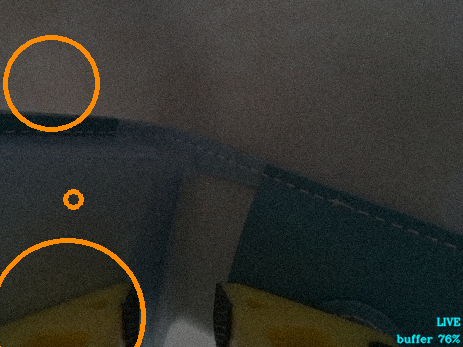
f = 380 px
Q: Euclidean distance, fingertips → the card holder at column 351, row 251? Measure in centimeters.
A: 4.2
